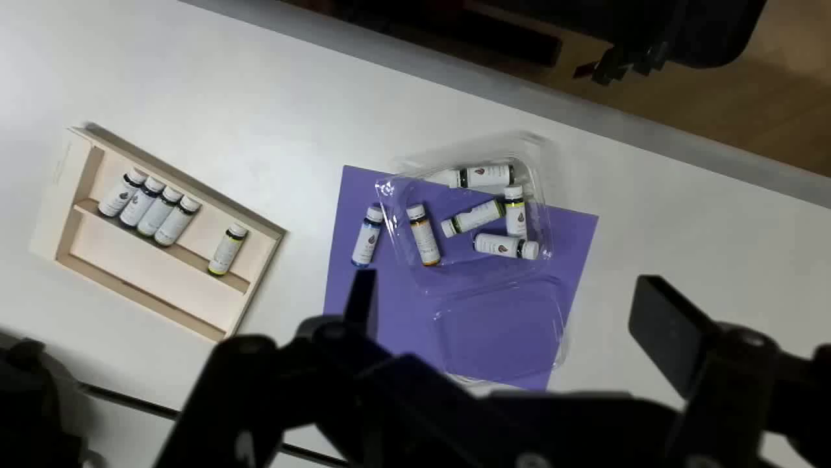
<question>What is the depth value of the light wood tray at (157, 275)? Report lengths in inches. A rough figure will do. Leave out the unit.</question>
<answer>26</answer>
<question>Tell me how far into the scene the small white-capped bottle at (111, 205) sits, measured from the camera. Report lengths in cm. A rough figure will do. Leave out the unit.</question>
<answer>61</answer>
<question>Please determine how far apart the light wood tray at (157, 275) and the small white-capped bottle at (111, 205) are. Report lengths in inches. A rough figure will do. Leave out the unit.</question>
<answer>4</answer>
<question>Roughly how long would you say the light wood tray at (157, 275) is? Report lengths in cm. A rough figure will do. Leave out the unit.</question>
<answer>29</answer>
